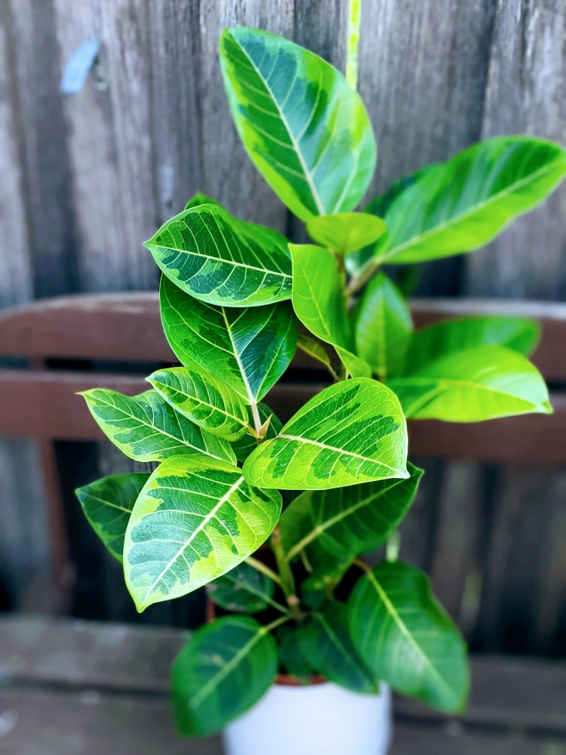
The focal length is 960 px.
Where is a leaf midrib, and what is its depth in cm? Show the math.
Pixel: (288, 132)
Edges: (232, 37), (323, 214)
Apparent size = sqrt((323 - 232)**2 + (214 - 37)**2) = 199 px
Actual size ~ 14.0 cm
Distance = focal length * actual size / apparent size = 960 * 14.0 / 199 = 67.5 cm
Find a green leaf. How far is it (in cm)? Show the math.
Pixel: (298, 121)
Edges: (238, 28), (352, 208)
Apparent size = sqrt((352 - 238)**2 + (208 - 28)**2) = 213 px
Actual size ~ 14.6 cm
Distance = focal length * actual size / apparent size = 960 * 14.6 / 213 = 65.8 cm
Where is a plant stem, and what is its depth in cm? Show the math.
Pixel: (284, 571)
Edges: (275, 525), (296, 616)
Apparent size = sqrt((296 - 275)**2 + (616 - 525)**2) = 93 px
Actual size ~ 6.9 cm
Distance = focal length * actual size / apparent size = 960 * 6.9 / 93 = 71.2 cm
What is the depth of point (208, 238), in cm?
58.9
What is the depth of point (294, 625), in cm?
74.7
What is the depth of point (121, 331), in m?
0.789
